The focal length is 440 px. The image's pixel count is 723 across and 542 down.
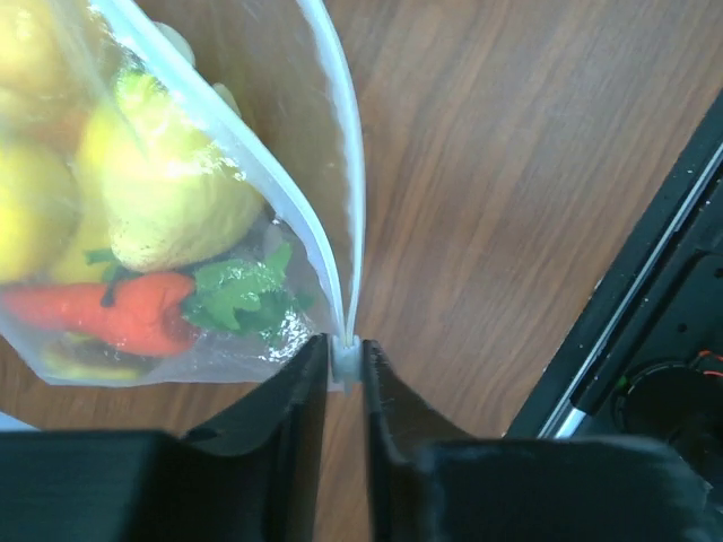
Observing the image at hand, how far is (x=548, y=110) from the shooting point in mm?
268

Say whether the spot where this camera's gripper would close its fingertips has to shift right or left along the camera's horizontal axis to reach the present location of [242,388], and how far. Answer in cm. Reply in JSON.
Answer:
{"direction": "left", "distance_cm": 9.0}

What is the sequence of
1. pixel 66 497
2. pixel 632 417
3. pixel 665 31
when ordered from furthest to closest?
pixel 632 417
pixel 665 31
pixel 66 497

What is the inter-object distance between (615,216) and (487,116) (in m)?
0.103

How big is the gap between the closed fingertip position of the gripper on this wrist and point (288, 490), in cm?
7.5

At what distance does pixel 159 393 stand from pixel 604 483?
1.237ft

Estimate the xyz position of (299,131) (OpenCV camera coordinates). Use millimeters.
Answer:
(-45, -93, 284)

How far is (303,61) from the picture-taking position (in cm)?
27.7

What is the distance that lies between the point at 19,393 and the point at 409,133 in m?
0.383

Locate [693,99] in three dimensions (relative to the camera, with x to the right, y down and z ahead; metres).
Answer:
(0.192, -0.104, 0.258)

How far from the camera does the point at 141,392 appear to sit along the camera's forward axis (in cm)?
35.3

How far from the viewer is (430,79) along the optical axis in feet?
0.892

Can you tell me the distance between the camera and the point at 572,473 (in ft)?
0.110

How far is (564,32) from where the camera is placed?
25.7cm

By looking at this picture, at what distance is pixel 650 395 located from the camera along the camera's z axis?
27.2 centimetres

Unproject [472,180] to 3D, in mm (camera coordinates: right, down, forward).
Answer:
(67, -61, 283)

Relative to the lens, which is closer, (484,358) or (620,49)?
(620,49)

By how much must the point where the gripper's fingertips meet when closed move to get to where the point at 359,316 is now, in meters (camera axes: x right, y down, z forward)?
(0.002, 0.006, 0.168)

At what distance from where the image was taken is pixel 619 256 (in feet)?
0.942

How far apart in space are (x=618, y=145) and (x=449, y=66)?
115 mm

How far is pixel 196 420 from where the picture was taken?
1.160 ft

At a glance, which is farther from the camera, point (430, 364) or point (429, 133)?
point (430, 364)

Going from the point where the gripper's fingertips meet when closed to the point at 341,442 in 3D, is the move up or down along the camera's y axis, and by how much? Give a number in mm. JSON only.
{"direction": "down", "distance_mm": 106}

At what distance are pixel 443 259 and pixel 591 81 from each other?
0.139 metres

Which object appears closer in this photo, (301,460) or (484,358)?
(301,460)

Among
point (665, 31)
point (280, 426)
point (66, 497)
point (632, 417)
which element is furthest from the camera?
point (632, 417)

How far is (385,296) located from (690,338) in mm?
202
